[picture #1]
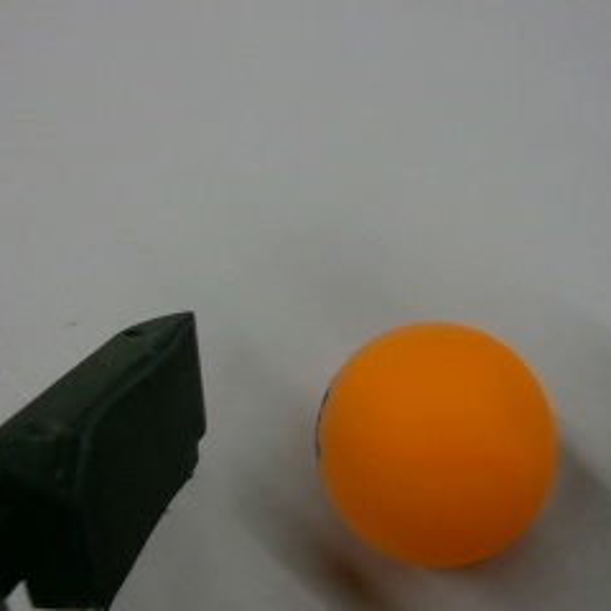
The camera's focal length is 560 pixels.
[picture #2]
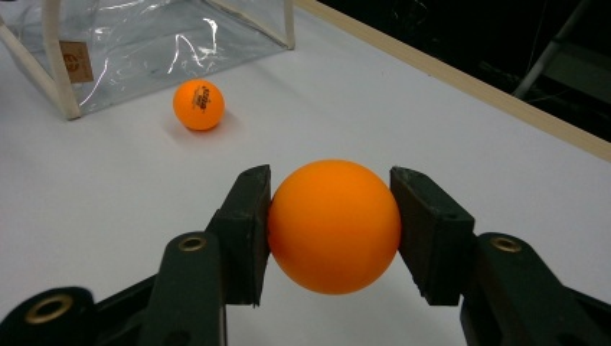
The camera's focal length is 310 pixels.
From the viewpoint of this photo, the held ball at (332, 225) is 3.0 inches away.
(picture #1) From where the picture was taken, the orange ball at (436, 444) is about 3.1 inches away.
